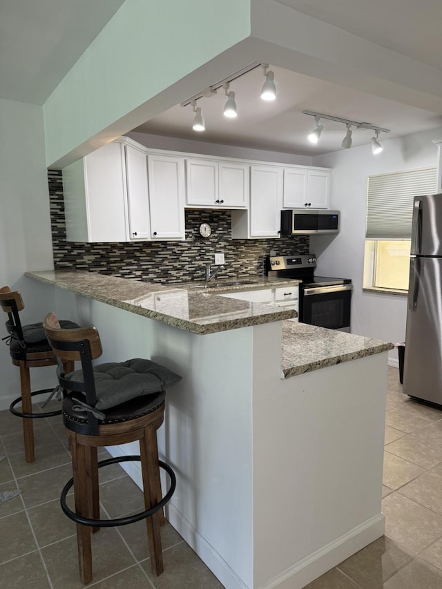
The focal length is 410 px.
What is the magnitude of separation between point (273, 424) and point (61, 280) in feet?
5.65

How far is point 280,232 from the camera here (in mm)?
4707

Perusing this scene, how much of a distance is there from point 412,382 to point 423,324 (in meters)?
0.55

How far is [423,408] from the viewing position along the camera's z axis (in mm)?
3441

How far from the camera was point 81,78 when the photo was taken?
246 cm

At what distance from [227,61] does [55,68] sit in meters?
1.70

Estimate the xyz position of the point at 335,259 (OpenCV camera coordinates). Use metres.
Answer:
(1.43, -0.43, 5.09)

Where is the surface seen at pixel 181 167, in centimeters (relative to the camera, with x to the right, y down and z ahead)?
(-38, -122, 388)

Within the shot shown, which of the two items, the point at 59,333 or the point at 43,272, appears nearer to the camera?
the point at 59,333

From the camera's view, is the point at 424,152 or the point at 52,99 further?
the point at 424,152

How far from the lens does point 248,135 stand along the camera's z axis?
407cm

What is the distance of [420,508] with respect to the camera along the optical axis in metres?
2.16

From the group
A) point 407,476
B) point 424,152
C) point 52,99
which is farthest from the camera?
point 424,152

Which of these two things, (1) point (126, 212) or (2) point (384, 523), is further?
(1) point (126, 212)

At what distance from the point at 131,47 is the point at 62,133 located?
51.6 inches

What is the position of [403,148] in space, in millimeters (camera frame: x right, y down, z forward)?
(1888, -1513, 4191)

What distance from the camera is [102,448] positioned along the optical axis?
277 centimetres

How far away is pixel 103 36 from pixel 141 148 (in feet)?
4.63

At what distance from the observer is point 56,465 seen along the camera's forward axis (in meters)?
2.57

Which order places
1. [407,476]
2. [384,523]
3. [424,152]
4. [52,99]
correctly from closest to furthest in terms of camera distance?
[384,523]
[407,476]
[52,99]
[424,152]

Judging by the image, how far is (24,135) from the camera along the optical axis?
3.29 meters

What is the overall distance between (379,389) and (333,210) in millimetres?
3479

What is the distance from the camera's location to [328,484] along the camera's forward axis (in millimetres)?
1700
